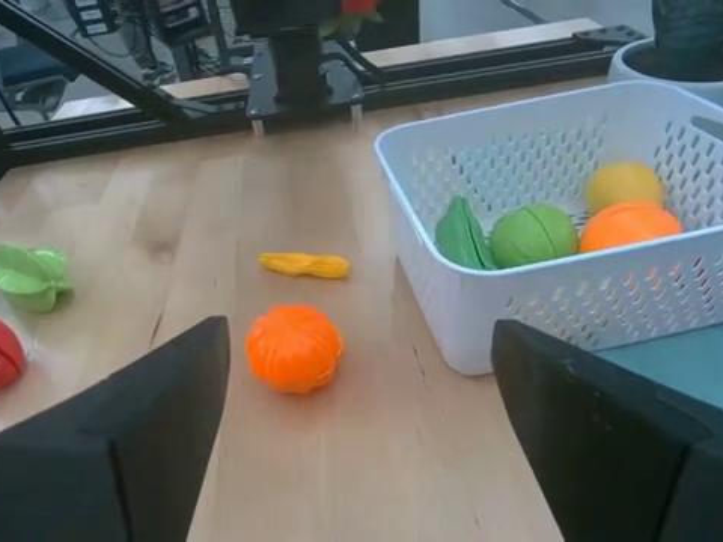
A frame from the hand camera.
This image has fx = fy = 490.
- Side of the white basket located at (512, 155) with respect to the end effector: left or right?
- Right
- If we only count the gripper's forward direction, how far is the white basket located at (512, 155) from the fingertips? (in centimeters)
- ~24.4 cm
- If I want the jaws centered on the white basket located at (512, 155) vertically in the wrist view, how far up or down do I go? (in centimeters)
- Up 1.0 cm
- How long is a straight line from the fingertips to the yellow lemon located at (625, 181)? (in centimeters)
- ~28.8 cm
